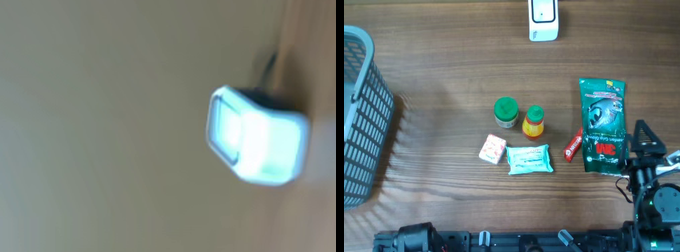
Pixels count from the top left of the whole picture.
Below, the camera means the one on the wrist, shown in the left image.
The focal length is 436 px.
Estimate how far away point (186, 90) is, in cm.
64.3
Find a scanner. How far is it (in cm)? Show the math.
Position in the image: (260, 134)
Opposite edges: (252, 182), (261, 90)
Size in pixels = sqrt((261 - 252)**2 + (182 - 90)**2) = 92 px
True size ~ 11.6 cm
Depth = focal length * true size / size in pixels = 436 * 11.6 / 92 = 55.0 cm
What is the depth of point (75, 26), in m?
0.594
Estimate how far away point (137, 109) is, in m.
0.654
